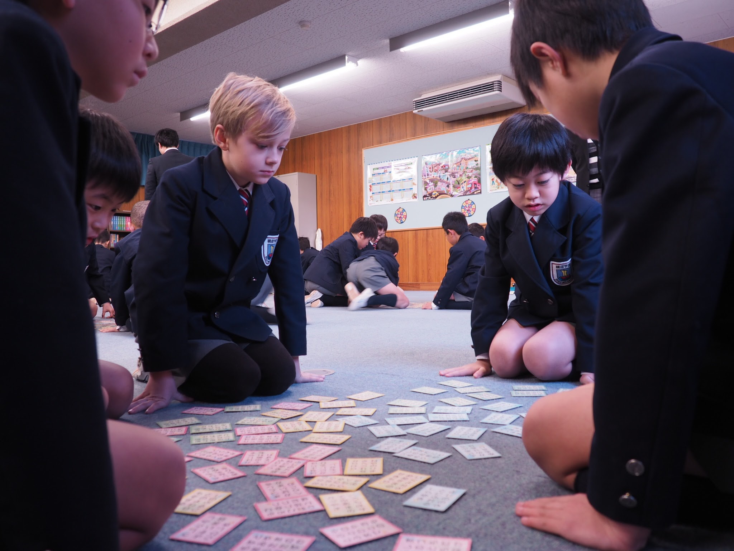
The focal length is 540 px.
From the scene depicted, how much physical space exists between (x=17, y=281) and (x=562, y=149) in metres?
1.68

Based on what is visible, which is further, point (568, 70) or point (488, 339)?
point (488, 339)

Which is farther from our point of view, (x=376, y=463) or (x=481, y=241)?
(x=481, y=241)

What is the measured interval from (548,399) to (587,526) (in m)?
0.23

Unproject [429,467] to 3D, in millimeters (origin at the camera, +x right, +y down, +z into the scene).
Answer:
(122, 375, 1056)

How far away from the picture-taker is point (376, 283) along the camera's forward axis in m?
5.20

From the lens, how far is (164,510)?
71cm

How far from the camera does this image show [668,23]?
5.09 m

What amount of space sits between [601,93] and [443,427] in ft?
2.70

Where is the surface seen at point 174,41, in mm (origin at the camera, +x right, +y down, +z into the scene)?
(-1847, -2243, 5180)

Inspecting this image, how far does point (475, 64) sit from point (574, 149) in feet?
12.4

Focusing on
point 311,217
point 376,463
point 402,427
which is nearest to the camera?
point 376,463

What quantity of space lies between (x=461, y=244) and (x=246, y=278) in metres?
3.40

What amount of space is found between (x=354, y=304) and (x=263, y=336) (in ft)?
11.0

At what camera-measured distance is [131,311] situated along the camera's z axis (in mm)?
2338

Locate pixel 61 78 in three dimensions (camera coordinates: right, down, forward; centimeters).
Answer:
(-25, -16, 44)

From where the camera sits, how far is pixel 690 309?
0.59 meters

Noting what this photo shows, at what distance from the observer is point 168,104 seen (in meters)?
7.39

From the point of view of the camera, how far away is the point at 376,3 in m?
4.56

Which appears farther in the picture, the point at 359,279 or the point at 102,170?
the point at 359,279

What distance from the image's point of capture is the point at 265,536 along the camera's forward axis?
0.76 metres

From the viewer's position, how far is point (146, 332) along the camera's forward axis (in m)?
1.53

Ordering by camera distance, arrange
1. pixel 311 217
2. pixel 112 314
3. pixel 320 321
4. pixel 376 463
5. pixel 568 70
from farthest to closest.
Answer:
pixel 311 217, pixel 112 314, pixel 320 321, pixel 376 463, pixel 568 70
